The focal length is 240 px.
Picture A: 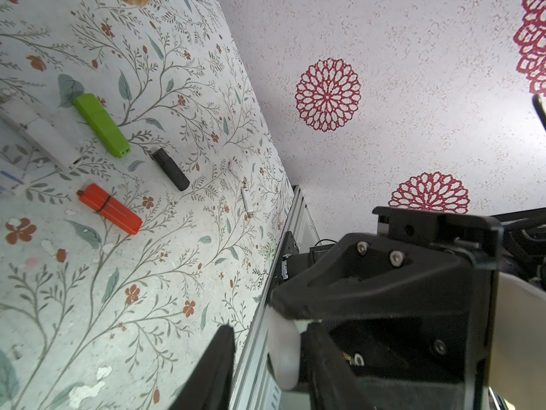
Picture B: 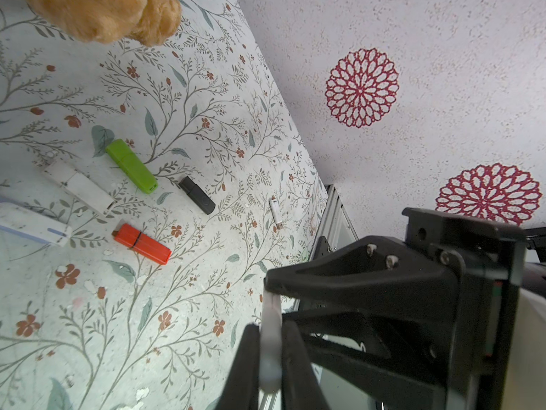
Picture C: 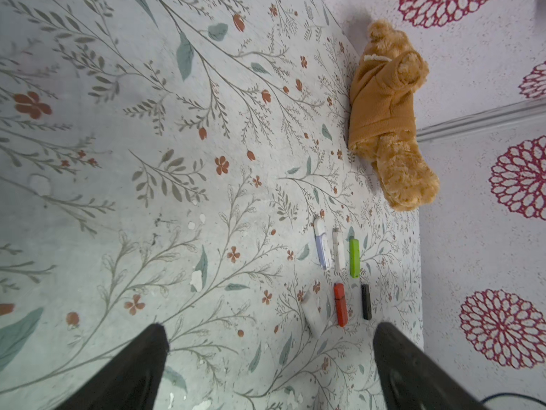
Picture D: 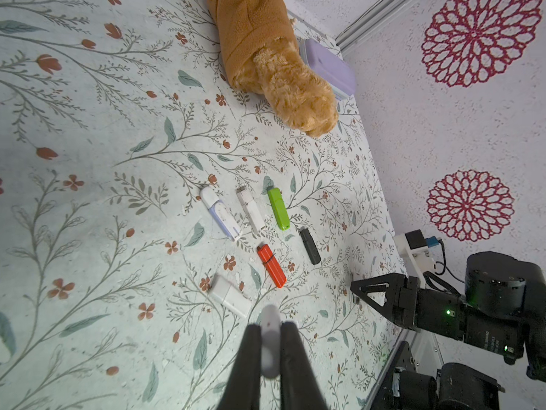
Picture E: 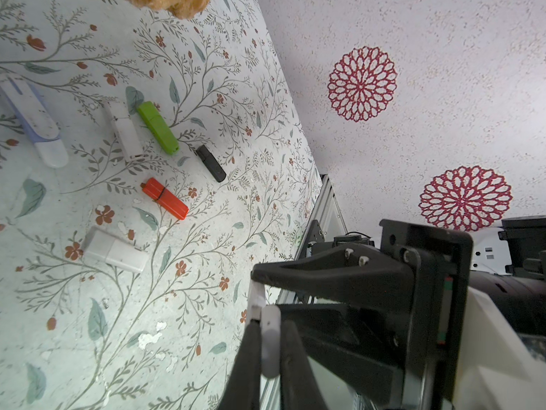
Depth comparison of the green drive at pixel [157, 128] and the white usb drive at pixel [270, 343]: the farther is the green drive.
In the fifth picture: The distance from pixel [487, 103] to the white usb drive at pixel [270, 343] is 77.3 cm.
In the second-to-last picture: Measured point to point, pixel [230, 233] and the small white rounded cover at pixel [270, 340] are 21.0 cm apart.
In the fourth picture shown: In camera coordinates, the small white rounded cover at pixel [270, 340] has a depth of 8.1 cm.
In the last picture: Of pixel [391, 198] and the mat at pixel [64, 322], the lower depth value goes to the mat at pixel [64, 322].
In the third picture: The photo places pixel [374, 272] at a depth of 47.0 cm.
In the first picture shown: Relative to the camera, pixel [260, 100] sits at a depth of 69.6 cm.
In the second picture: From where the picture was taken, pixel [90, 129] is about 24.2 cm away.
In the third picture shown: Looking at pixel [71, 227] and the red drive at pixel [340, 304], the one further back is the red drive at pixel [340, 304].
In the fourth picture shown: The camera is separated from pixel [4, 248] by 16.4 cm.
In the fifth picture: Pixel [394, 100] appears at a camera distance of 63.4 cm.
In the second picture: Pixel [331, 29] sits 55.5 cm from the camera.
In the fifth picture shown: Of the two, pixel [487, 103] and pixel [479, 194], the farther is pixel [479, 194].
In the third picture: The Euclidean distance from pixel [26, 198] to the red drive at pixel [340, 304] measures 35.5 cm.
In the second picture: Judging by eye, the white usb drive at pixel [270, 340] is 8.0 cm from the camera.
